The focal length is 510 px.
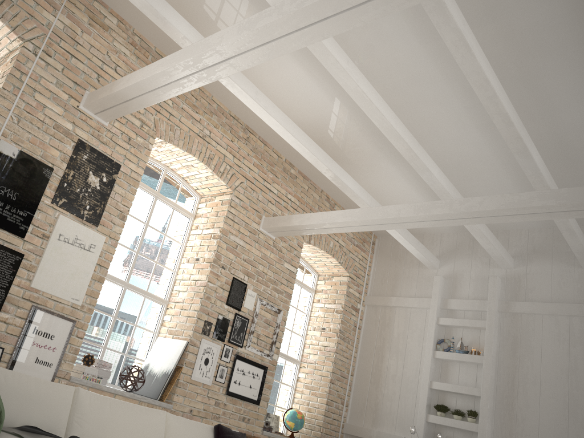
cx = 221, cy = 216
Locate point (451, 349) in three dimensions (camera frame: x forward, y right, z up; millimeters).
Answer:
(7900, 3575, -2065)

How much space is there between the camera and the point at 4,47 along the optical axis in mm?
5296

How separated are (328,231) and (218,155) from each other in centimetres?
181

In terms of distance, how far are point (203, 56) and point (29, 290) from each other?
2762 millimetres

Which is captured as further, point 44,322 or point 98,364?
point 98,364

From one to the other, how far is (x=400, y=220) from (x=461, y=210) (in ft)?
2.44

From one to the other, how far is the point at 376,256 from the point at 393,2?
23.1 ft

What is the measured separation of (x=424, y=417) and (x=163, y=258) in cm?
461

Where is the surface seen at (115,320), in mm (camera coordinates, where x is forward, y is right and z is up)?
(6365, -1332, -1307)

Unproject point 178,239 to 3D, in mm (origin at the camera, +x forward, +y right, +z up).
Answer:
(7217, -612, -324)

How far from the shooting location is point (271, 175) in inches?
303

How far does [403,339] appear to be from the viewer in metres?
8.58

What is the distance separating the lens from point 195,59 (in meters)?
4.24

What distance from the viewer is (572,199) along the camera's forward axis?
4.73 metres

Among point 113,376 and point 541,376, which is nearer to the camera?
point 113,376

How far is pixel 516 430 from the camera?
22.8 feet

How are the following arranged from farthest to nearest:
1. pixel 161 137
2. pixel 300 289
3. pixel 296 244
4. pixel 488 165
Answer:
pixel 300 289
pixel 296 244
pixel 488 165
pixel 161 137

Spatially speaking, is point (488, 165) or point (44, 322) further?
point (488, 165)

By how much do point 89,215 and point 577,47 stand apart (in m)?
5.01

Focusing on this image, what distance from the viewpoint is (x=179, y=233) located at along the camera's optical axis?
23.8ft

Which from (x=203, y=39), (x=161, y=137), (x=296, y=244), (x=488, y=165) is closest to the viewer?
(x=203, y=39)

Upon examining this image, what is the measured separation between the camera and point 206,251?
687 centimetres

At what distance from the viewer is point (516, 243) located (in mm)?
8030
